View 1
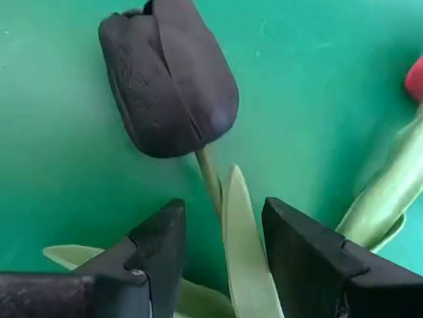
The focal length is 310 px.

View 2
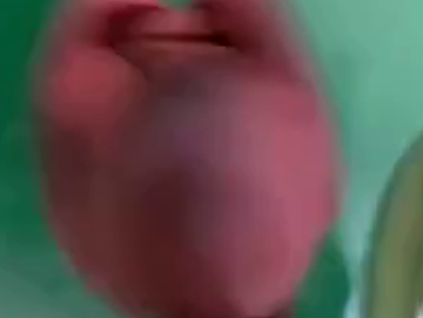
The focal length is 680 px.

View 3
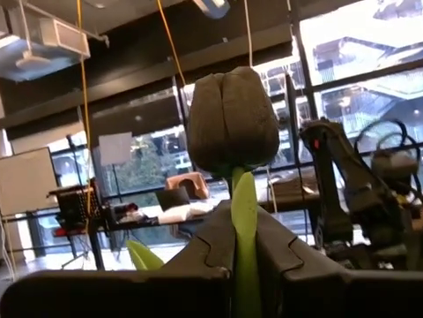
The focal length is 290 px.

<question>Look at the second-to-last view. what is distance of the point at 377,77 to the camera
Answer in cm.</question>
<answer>10.8 cm.</answer>
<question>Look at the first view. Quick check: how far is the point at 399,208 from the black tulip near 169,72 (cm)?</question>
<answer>9.3 cm.</answer>
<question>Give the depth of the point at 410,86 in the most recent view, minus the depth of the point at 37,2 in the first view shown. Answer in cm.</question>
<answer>291.7 cm.</answer>
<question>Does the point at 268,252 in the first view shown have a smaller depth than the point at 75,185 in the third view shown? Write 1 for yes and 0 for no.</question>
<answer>1</answer>
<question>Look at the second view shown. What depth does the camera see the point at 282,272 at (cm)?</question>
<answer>9.3 cm.</answer>
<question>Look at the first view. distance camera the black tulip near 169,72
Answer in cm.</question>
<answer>8.3 cm.</answer>
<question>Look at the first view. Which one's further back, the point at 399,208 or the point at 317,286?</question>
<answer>The point at 399,208.</answer>
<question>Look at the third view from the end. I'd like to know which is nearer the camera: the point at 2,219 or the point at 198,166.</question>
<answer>The point at 2,219.</answer>
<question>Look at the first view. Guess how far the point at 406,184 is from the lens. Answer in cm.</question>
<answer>11.3 cm.</answer>
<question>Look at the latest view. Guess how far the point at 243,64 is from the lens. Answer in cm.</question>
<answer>327.4 cm.</answer>
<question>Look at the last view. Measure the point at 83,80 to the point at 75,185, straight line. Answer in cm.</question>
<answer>196.2 cm.</answer>
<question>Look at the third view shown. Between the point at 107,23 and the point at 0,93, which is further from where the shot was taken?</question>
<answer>The point at 0,93.</answer>
